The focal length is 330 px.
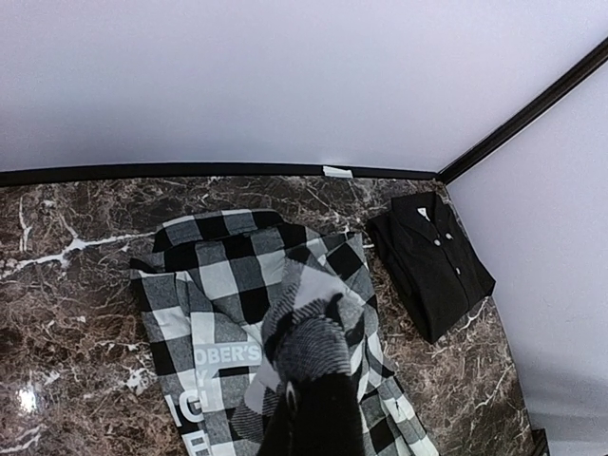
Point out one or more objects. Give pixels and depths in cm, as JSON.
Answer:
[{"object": "white lettering", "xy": [226, 353], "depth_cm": 32.3}]

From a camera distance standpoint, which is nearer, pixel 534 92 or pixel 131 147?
pixel 131 147

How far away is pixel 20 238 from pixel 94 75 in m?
0.199

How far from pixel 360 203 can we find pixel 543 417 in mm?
725

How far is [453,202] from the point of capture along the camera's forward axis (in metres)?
0.797

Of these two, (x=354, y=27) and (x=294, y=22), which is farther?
(x=354, y=27)

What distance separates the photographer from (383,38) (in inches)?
13.42

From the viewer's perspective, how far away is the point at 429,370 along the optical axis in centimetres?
46.4

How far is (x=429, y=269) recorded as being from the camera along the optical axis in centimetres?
50.5

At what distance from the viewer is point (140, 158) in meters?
0.404

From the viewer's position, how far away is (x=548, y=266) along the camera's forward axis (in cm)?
58.1

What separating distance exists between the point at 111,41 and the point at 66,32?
4.6 centimetres

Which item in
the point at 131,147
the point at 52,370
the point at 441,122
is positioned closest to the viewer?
the point at 52,370

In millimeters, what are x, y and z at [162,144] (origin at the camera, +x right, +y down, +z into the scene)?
(-176, -112, 400)

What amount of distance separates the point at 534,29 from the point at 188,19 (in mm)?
511

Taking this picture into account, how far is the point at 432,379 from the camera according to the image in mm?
457

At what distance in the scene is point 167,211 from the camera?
0.384m

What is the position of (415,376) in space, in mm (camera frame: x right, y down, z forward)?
(185, 227, 444)
